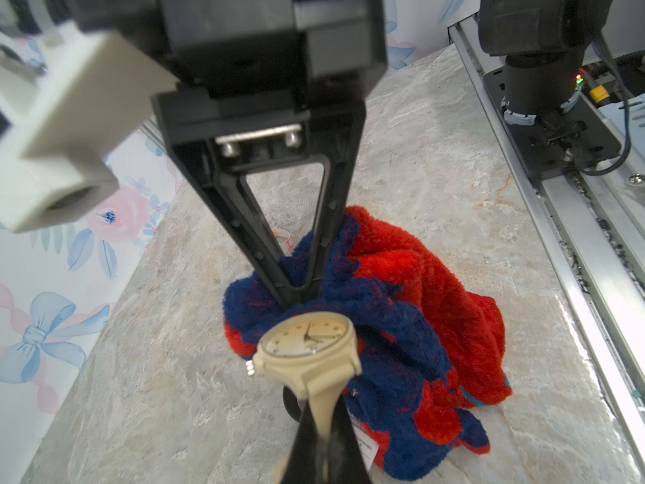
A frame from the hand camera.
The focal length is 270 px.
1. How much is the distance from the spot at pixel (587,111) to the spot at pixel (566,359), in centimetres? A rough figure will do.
Somewhere around 23 centimetres.
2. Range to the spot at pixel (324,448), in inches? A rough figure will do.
Maybe 3 inches.
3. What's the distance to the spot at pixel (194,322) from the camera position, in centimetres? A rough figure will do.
The camera is 40 centimetres from the spot at pixel (194,322).
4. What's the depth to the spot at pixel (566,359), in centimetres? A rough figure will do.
It's 18 centimetres away.
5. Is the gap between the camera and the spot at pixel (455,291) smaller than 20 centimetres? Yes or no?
Yes.
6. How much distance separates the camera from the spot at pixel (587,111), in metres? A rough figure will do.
The depth is 0.27 metres.
